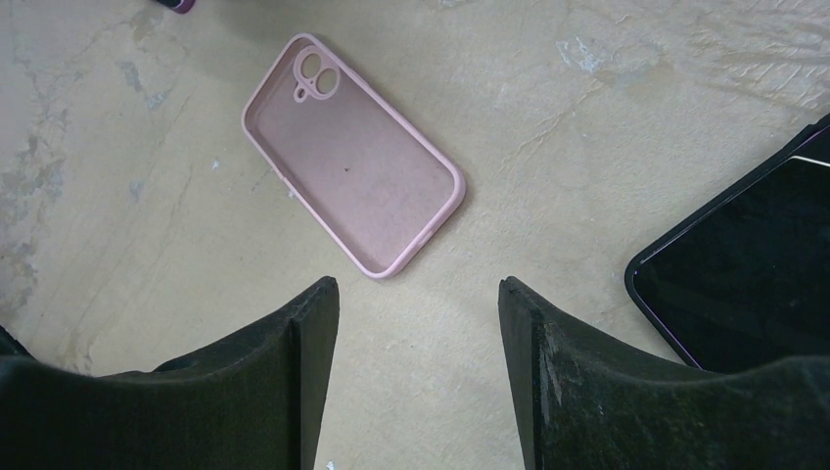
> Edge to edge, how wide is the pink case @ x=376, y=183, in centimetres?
8.0
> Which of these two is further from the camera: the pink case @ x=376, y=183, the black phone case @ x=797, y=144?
pink case
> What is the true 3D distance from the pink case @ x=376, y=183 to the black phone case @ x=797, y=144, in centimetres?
19.0
